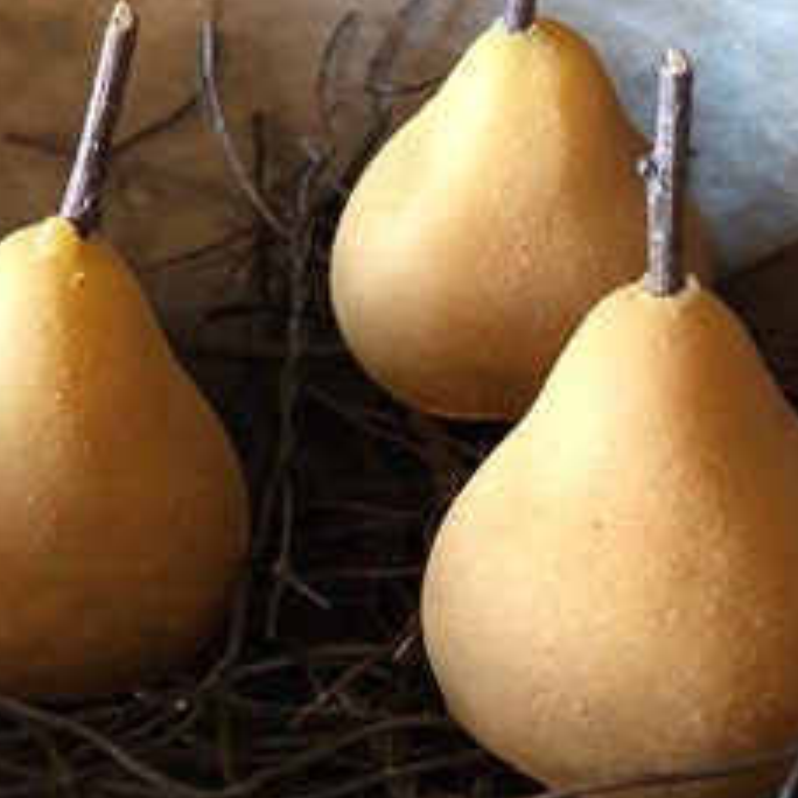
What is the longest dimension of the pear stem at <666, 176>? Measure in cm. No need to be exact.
3 cm

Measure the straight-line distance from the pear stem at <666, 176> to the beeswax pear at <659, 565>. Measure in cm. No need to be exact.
4 cm

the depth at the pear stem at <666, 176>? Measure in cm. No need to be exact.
38 cm

